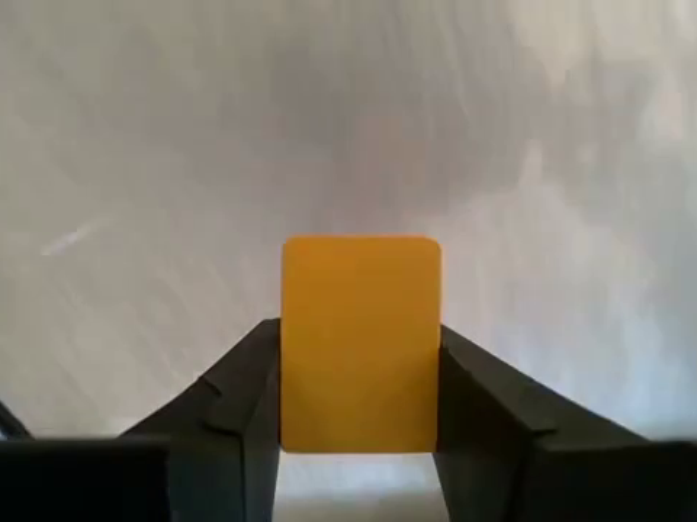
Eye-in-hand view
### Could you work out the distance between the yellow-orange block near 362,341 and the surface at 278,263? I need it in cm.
Looks like 8 centimeters.

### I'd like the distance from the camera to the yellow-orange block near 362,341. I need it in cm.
8 centimeters, roughly.

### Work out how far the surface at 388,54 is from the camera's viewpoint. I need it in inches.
It's about 5 inches away.

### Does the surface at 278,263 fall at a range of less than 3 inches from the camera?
No.

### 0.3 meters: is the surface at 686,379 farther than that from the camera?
No.

